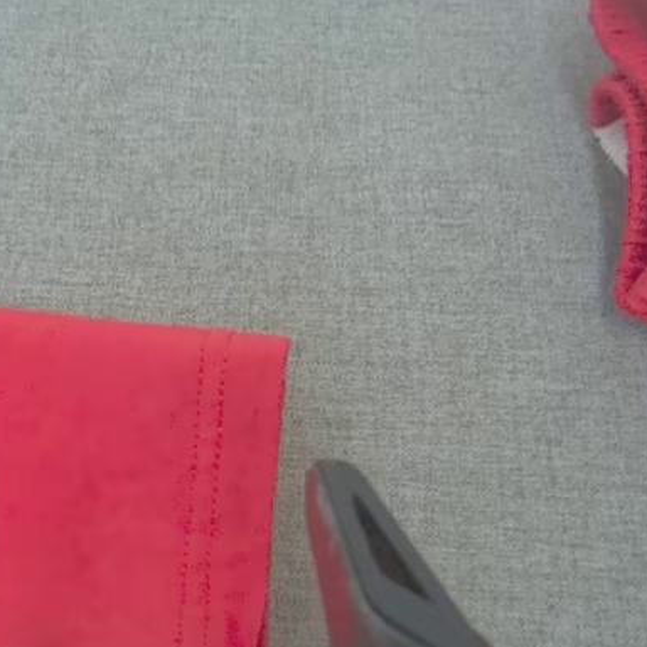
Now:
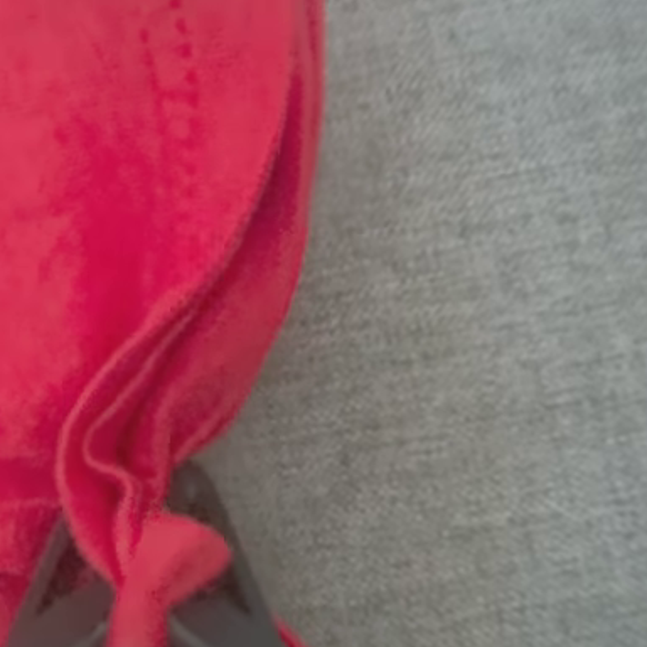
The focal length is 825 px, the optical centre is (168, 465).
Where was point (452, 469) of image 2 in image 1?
out of view
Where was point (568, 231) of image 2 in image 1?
hidden
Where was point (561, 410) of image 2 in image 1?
out of view
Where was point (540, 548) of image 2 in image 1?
out of view
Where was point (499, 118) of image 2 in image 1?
hidden
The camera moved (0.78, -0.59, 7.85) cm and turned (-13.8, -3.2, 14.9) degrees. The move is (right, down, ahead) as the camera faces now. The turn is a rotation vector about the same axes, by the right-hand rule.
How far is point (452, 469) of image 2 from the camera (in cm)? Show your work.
Same point in image 1: out of view, so can't triangulate
Estimated depth ≈ 9.9 cm
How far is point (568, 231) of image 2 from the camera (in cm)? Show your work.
Same point in image 1: hidden, so can't triangulate
Estimated depth ≈ 9.8 cm
